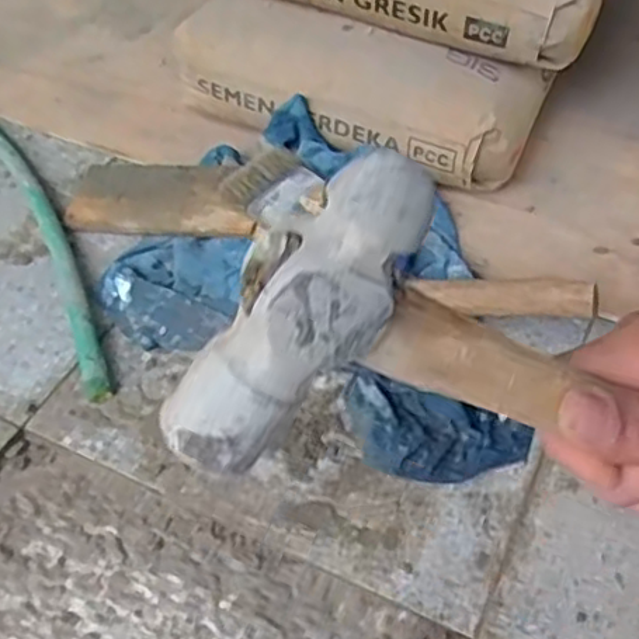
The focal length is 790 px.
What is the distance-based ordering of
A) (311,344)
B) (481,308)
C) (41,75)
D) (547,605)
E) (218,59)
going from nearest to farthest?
(311,344) < (547,605) < (481,308) < (218,59) < (41,75)

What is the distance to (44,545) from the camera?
65.2 cm

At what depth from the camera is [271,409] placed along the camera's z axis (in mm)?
218

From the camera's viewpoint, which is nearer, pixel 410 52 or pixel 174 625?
pixel 174 625

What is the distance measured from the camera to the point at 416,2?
2.346 feet

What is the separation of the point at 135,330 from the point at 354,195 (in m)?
0.57

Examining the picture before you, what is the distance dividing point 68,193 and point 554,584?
0.60m

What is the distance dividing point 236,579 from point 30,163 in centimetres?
50.4

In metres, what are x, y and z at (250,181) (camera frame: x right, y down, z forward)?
(-0.065, -0.135, 0.773)

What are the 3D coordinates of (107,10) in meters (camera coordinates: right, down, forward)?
(-0.275, -0.406, 1.046)

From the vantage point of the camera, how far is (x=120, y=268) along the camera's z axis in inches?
30.38

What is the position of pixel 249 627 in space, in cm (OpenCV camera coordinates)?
(-4.6, 21.6, 60.1)

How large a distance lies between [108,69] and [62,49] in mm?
74

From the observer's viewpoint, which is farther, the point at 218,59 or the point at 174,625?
the point at 218,59

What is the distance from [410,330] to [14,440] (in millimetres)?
553

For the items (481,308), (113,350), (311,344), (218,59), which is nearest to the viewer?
(311,344)

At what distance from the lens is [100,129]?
2.983 ft

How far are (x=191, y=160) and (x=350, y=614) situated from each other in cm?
47.9

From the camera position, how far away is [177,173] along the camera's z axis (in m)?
0.84

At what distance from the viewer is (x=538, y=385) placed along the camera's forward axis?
255 millimetres

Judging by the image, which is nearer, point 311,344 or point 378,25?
point 311,344

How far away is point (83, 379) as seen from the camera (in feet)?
2.34

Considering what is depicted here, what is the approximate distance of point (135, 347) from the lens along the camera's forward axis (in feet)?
2.41
